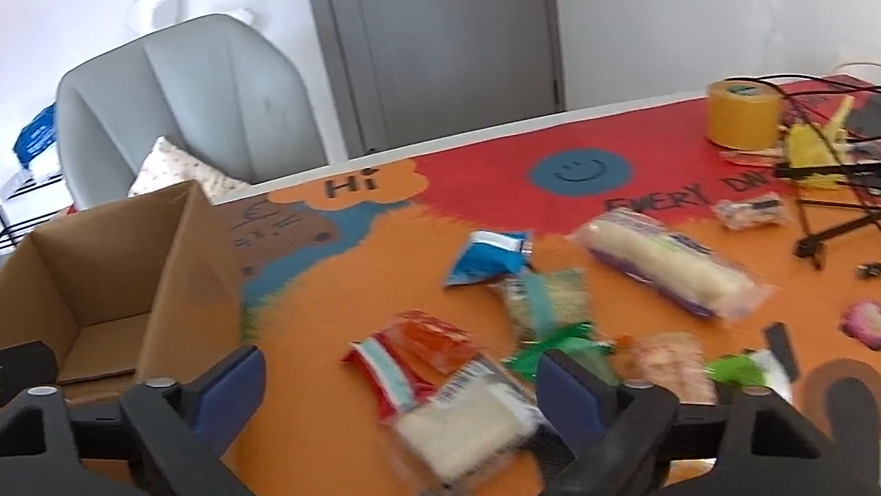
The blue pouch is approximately 1.3 in in width.
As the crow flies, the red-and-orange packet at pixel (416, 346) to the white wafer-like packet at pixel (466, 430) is 2.9 in.
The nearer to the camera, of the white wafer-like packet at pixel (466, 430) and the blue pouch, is the white wafer-like packet.
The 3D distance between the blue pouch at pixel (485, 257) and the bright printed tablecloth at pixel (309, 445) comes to 6.4 in.
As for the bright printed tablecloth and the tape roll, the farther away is the tape roll.
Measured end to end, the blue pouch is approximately 2.0 in.
